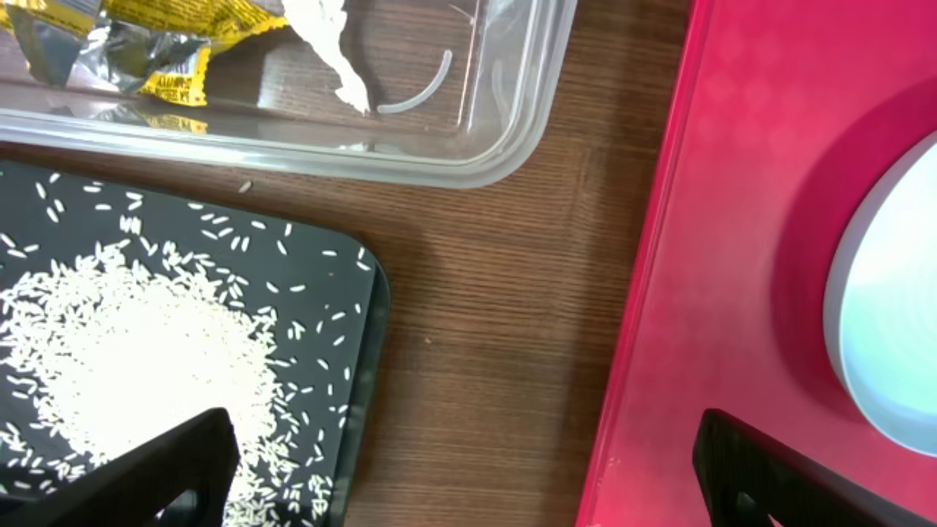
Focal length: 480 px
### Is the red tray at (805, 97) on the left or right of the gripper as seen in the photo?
For the red tray at (805, 97), it's right.

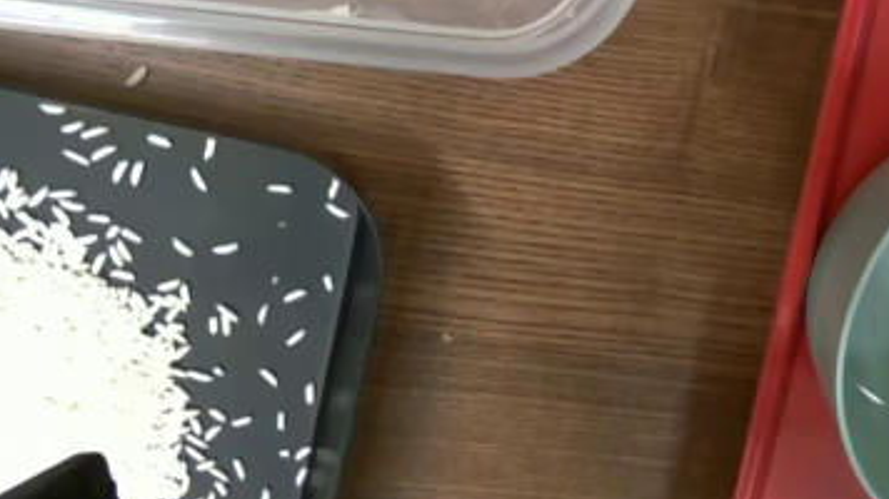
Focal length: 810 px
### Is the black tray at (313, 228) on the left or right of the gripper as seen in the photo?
For the black tray at (313, 228), it's left.

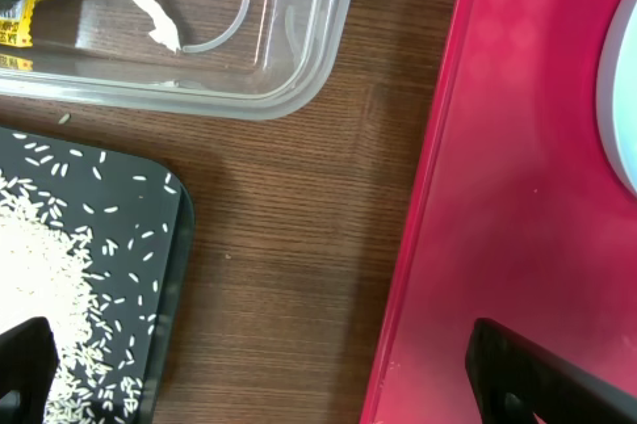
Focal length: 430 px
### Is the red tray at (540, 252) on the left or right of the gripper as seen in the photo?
For the red tray at (540, 252), it's right.

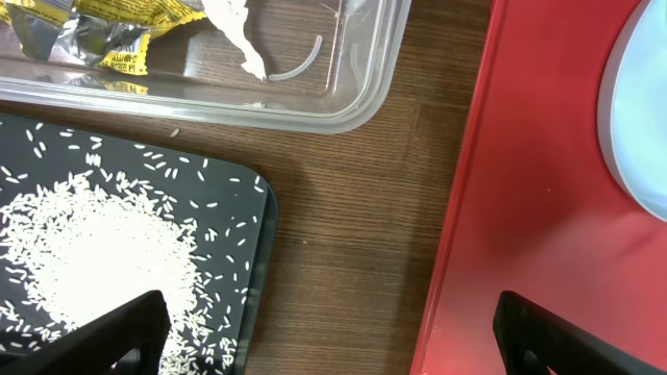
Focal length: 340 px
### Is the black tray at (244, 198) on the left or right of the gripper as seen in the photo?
For the black tray at (244, 198), it's left.

